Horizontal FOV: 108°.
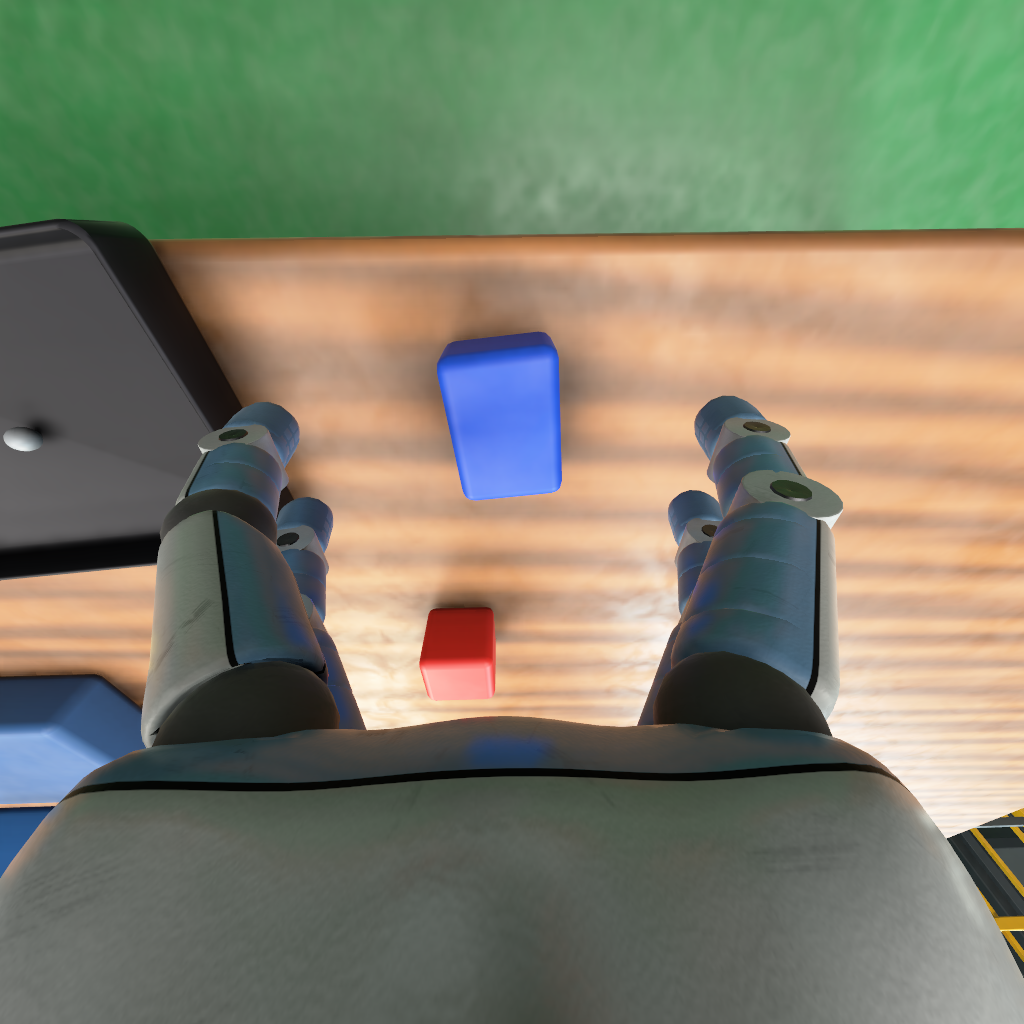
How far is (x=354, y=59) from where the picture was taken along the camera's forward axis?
26.65 inches

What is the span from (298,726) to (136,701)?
486 millimetres

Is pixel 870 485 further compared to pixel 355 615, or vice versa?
pixel 355 615

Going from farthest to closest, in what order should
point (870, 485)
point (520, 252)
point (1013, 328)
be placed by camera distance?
point (870, 485)
point (1013, 328)
point (520, 252)

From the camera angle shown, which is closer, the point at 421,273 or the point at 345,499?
the point at 421,273

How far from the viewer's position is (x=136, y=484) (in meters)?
0.209

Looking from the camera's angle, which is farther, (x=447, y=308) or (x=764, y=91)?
(x=764, y=91)

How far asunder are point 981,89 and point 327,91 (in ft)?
4.148

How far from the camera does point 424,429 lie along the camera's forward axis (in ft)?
0.644

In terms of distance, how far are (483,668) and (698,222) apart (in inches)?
41.41

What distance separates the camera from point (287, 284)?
0.156 metres

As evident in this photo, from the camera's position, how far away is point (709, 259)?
0.154 m

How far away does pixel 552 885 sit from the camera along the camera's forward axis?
0.024 metres

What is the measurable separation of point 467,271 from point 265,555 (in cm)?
14.4

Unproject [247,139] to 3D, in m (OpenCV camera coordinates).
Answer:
(-0.527, -0.742, 0.735)

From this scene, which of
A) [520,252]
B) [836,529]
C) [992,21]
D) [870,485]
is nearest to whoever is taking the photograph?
[520,252]

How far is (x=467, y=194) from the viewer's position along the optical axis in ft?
2.600

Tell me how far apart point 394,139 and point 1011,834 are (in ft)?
19.679

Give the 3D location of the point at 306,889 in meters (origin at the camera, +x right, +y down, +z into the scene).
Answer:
(-0.014, 0.025, 0.024)

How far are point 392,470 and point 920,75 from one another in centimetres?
127.4

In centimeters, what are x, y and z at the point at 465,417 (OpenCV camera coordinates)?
(-2.0, -4.0, 15.6)

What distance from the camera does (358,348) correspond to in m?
0.172

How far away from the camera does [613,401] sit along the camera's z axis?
0.190 metres
